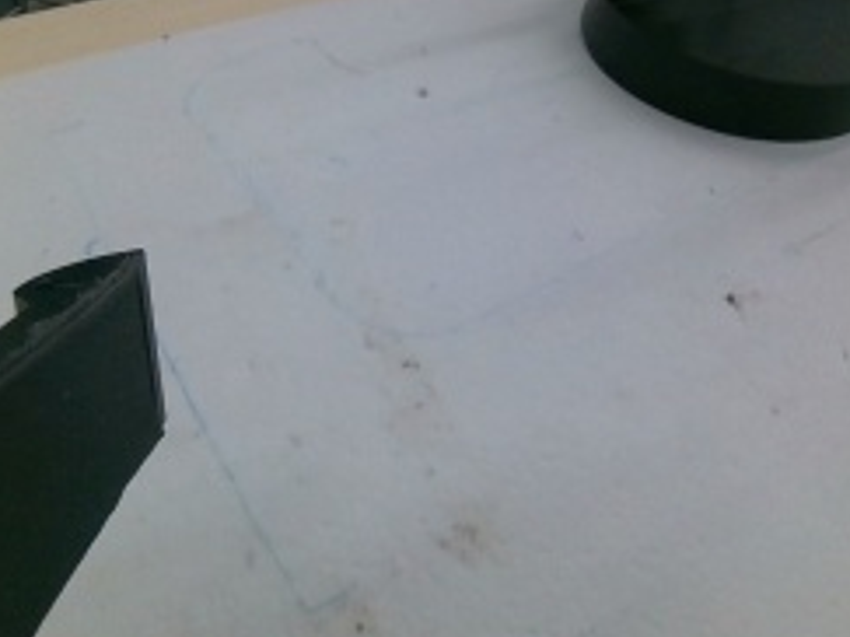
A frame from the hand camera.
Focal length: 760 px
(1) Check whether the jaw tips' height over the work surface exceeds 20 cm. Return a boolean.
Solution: False.
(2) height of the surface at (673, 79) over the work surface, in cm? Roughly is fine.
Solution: 2 cm.
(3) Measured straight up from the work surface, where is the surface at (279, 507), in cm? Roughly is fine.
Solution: 0 cm.
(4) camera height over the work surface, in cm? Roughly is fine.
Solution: 19 cm.
